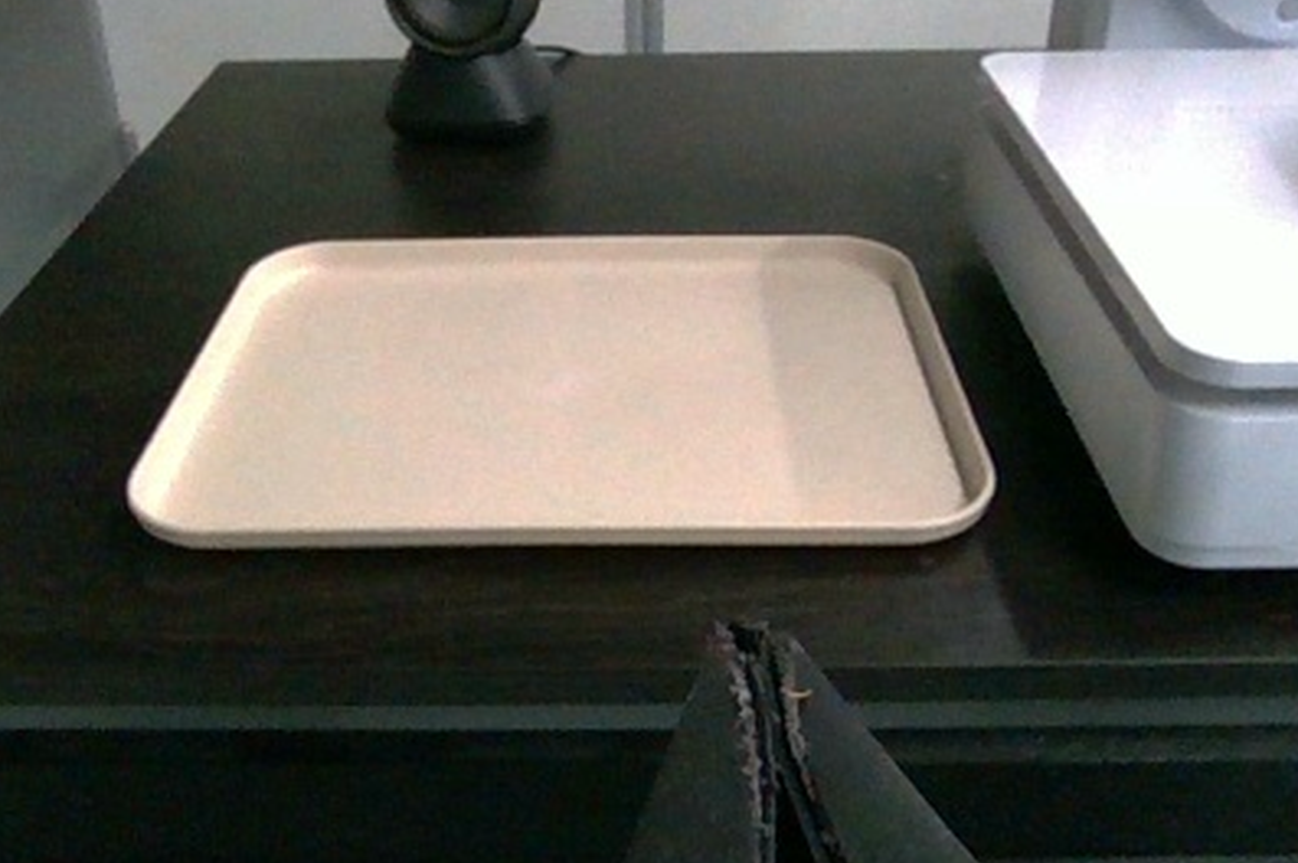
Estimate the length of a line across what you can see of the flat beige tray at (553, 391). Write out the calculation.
True size ≈ 30.3 cm
Endpoints: (174, 394), (962, 389)
Size in the image = √((962 - 174)² + (394 - 389)²) = 788 px
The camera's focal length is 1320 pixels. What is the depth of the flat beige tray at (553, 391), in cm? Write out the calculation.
Distance from the camera = focal length × true size / size in the image = 1320 × 30.3 / 788 = 50.8 cm
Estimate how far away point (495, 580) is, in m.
0.434
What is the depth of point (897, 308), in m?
0.575
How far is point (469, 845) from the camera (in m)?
0.432
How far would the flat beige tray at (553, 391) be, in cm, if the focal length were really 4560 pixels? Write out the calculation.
Distance from the camera = focal length × true size / size in the image = 4560 × 30.3 / 788 = 175.3 cm
